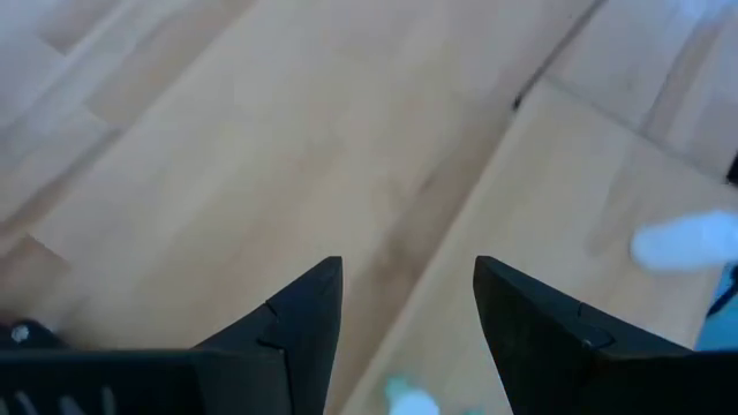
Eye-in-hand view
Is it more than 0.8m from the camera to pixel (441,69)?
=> no
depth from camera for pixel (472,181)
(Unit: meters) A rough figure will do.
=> roughly 0.34m
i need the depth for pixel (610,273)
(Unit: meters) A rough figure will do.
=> roughly 0.28m
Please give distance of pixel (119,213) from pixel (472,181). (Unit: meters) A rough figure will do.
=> roughly 0.30m
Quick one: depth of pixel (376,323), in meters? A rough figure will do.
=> roughly 0.30m
